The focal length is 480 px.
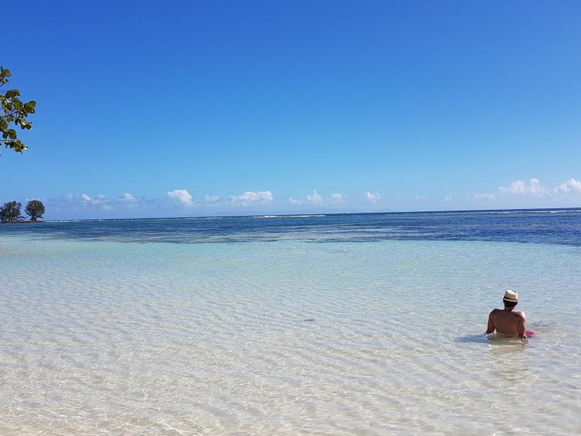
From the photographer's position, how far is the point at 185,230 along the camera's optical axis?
7184 centimetres

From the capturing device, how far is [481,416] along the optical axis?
5526mm

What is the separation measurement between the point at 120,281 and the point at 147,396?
1104 centimetres

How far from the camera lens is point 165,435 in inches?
201

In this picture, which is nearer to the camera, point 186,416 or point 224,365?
point 186,416

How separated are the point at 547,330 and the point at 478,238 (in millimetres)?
30768

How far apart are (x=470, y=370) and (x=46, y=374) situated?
624 cm

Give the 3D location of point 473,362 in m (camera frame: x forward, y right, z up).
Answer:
(7.37, 2.76, -2.19)

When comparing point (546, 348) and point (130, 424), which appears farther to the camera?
point (546, 348)

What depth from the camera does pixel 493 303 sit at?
39.3ft

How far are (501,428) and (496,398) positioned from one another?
854 mm

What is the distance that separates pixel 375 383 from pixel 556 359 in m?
3.01

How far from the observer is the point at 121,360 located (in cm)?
759

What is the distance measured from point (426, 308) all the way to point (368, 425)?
21.4 ft

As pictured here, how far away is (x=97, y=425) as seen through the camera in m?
5.28

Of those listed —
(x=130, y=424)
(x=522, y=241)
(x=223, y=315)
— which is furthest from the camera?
(x=522, y=241)

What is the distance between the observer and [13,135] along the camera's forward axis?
5.95 m

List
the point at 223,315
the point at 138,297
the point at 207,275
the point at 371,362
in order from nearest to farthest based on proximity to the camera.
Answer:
the point at 371,362 → the point at 223,315 → the point at 138,297 → the point at 207,275

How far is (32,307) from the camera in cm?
1178

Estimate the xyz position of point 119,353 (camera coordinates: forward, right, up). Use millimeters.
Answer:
(7976, -2925, -2308)

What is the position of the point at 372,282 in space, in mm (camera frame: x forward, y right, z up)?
(15517, 2620, -2091)

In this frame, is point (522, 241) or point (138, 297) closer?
point (138, 297)

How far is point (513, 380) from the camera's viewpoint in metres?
6.64
